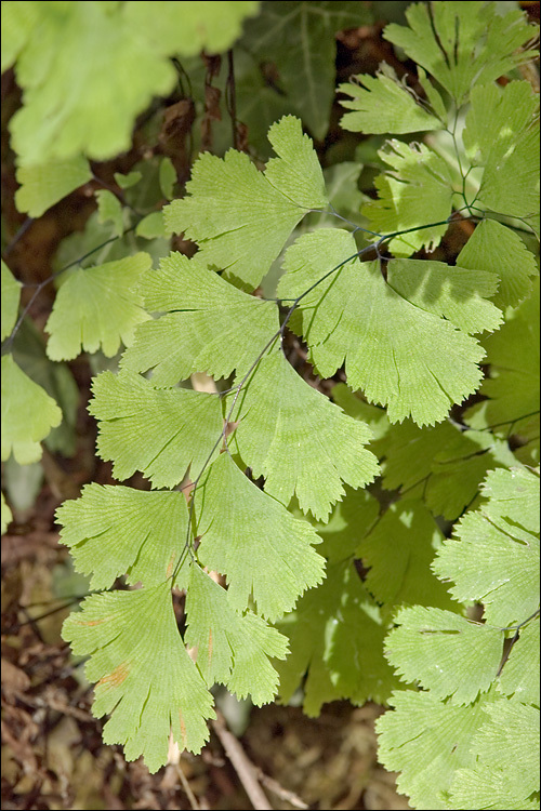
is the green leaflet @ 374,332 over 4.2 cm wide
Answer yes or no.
no
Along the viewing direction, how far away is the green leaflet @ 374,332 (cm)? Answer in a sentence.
The green leaflet @ 374,332 appears at a camera distance of 11.5 cm.
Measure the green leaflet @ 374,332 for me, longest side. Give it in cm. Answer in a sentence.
Judging from the image, the green leaflet @ 374,332 is about 2.7 cm long.
